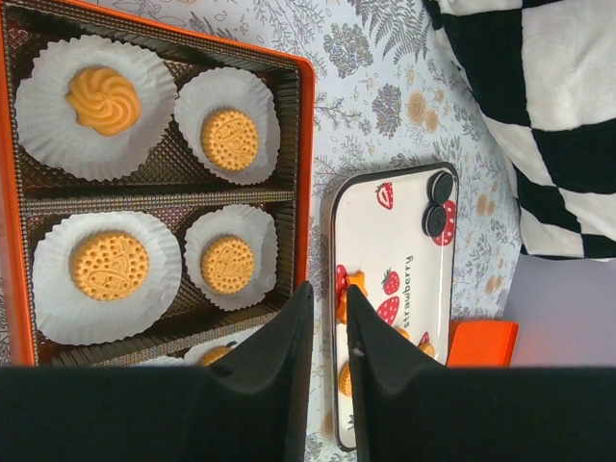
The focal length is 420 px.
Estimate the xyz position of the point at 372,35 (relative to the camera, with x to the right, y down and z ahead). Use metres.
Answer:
(0.071, -0.213, 0.447)

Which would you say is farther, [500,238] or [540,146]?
[500,238]

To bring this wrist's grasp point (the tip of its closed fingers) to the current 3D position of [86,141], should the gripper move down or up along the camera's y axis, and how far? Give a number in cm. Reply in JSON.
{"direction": "up", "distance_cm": 7.5}

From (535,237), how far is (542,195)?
0.16 meters

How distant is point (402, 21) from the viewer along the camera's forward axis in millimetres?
477

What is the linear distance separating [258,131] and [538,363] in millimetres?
832

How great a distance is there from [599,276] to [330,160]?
2.329 ft

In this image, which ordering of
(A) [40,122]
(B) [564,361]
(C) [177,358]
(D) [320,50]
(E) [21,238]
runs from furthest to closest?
(B) [564,361]
(D) [320,50]
(C) [177,358]
(A) [40,122]
(E) [21,238]

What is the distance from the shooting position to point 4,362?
0.27 meters

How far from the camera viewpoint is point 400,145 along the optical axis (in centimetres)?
51.4

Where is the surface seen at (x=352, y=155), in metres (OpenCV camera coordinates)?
(0.050, -0.083, 0.457)

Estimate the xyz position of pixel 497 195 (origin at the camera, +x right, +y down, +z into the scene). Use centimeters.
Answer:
(34.7, -6.4, 73.5)

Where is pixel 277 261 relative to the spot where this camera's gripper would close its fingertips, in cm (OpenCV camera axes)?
(-3.5, 0.7, 22.3)

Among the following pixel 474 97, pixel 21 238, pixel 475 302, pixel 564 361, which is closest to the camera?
pixel 21 238

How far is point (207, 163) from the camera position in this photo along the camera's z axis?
0.32 meters

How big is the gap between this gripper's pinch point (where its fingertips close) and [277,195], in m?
0.20

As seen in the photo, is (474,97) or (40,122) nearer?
(40,122)

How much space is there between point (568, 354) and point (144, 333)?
2.819 ft

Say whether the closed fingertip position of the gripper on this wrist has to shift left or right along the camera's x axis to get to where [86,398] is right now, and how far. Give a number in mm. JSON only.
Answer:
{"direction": "left", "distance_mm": 26}

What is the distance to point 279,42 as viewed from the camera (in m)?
0.37

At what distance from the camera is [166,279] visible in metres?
0.32

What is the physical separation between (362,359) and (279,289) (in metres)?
0.30

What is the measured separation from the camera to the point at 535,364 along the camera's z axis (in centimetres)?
86.1

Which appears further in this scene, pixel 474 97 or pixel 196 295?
pixel 474 97

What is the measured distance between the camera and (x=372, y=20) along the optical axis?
1.450 feet

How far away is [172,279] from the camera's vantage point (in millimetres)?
321

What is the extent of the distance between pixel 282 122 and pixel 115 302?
0.619ft
